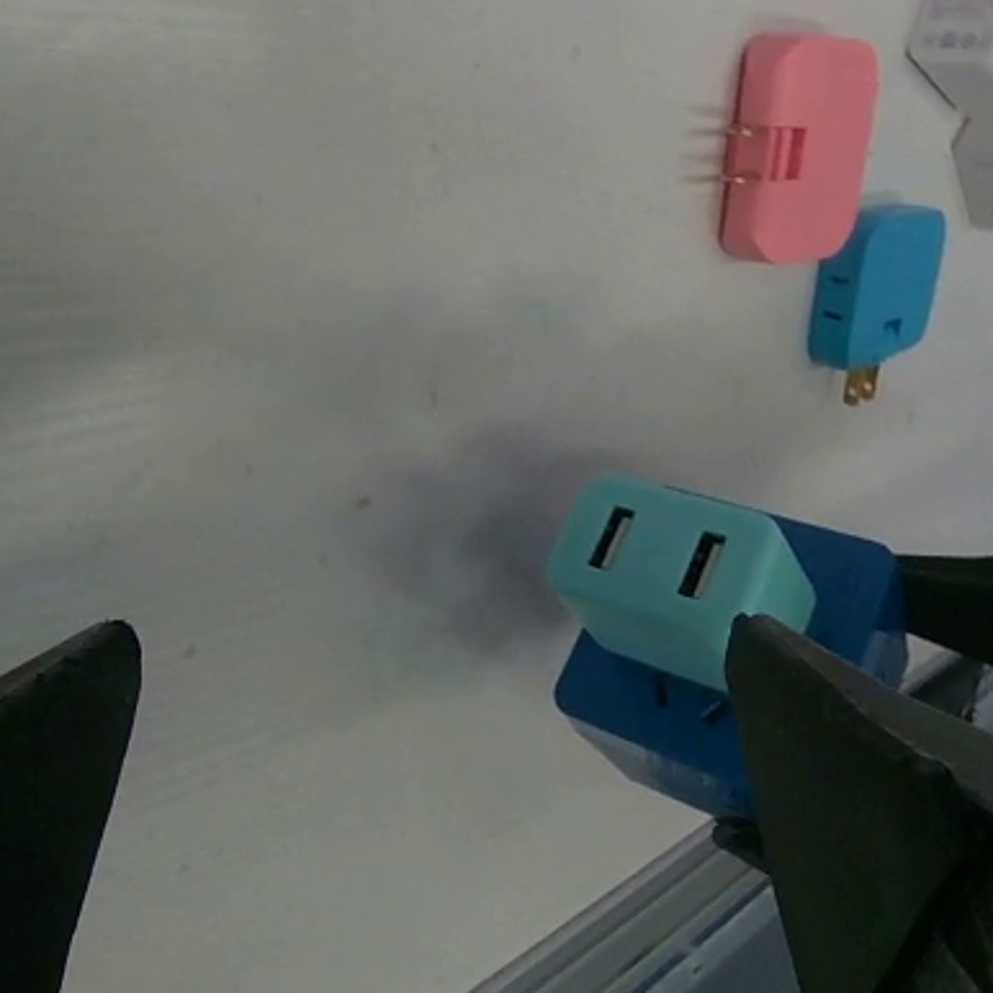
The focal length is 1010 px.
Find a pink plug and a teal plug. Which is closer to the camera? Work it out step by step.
Pink plug: at (809, 93), depth ≈ 28.2 cm
Teal plug: at (654, 567), depth ≈ 17.6 cm
Depths: 17.6 < 28.2
Answer: teal plug
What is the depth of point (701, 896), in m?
0.43
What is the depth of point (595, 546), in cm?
18.3
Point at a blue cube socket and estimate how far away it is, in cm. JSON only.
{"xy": [665, 729], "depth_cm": 20.8}
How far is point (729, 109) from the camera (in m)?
0.28
